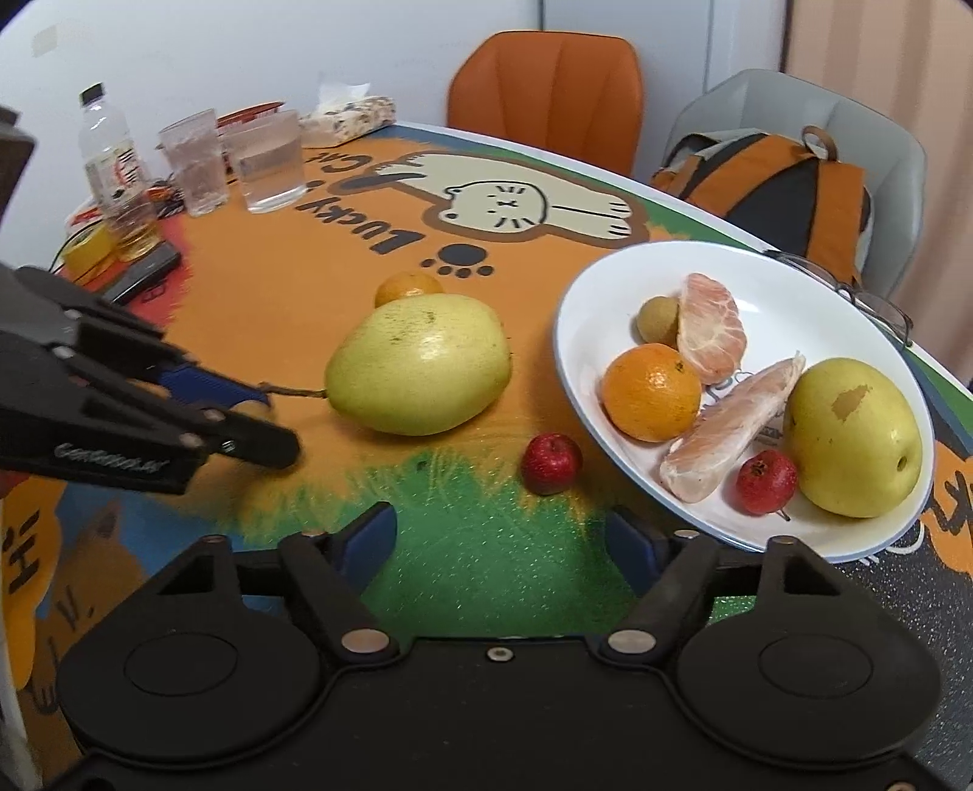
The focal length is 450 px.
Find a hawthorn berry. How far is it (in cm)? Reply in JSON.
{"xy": [551, 463], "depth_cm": 17.3}
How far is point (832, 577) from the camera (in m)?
0.064
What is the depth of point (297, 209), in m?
0.406
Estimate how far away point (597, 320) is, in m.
0.221
